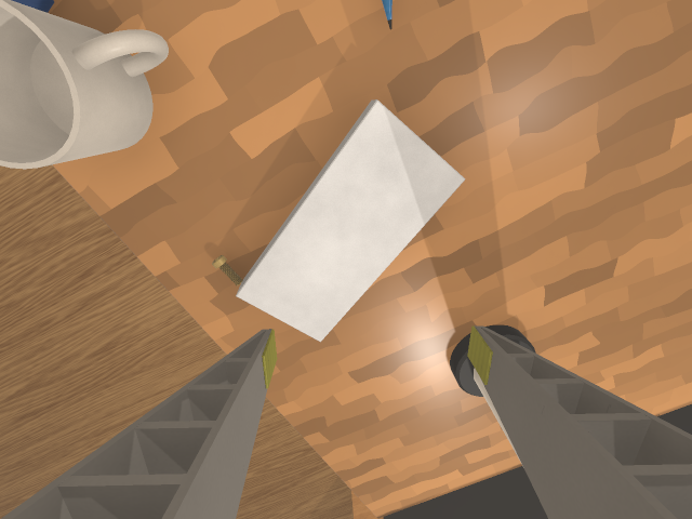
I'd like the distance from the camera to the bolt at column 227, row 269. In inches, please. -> 11.2 in.
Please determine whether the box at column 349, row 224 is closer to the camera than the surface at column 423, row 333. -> Yes.
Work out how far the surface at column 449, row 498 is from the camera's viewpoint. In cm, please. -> 52.4 cm.
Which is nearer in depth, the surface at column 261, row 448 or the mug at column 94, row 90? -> The mug at column 94, row 90.
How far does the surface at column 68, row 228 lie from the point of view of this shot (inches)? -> 35.5 in.
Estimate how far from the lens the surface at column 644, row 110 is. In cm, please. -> 26.0 cm.
